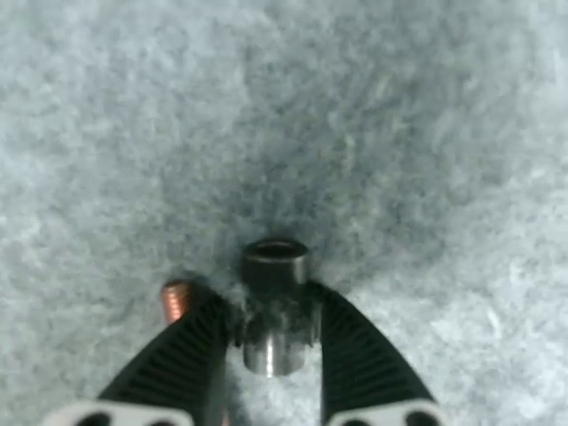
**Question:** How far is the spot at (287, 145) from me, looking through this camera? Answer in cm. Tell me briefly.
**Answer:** The distance between the lens and the spot at (287, 145) is 10.9 cm.

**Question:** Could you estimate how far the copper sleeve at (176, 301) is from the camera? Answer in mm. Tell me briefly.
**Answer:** Along the camera's viewing axis, the copper sleeve at (176, 301) is 115 mm out.

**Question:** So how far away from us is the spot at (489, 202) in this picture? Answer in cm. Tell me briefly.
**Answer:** The estimated depth of the spot at (489, 202) from the camera is 11.7 cm.

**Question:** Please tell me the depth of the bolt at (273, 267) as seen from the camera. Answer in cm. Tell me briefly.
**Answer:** Seen from the camera, the bolt at (273, 267) lies at a depth of 11.0 cm.

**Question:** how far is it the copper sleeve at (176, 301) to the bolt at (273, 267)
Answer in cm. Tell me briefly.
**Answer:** The estimated distance from the bolt at (273, 267) to the copper sleeve at (176, 301) is 3.0 cm.

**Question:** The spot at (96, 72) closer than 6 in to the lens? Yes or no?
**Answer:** yes

